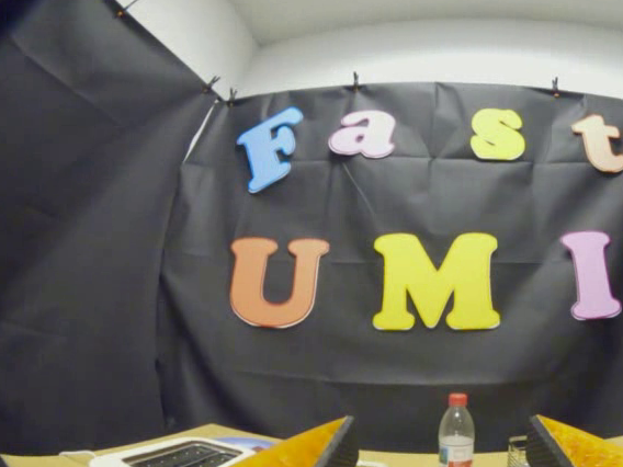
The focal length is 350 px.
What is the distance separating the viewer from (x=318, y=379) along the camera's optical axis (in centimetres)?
93.1

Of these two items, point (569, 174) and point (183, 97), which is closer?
point (569, 174)

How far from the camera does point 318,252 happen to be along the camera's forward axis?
1089 millimetres

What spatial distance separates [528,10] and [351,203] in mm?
1933

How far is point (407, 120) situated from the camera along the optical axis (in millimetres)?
1190

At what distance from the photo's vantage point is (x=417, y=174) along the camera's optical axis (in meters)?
1.09

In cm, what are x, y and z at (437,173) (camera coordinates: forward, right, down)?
(106.9, 39.0, -22.5)

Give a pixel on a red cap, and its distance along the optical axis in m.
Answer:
(457, 400), 0.490 m

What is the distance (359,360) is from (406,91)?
1.10 meters

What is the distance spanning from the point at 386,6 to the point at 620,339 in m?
2.38

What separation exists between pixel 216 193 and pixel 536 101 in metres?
1.25

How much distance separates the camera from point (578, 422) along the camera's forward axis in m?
0.64

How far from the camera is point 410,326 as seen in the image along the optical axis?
0.92 m

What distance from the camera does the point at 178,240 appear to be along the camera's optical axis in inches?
46.63

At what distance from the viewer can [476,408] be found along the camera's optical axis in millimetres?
762

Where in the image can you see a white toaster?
(166, 460)

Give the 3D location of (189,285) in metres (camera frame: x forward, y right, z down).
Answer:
(1.119, -0.423, 0.178)

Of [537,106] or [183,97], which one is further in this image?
[183,97]

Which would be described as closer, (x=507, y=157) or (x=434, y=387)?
(x=434, y=387)

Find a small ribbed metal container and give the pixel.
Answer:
[521, 464]
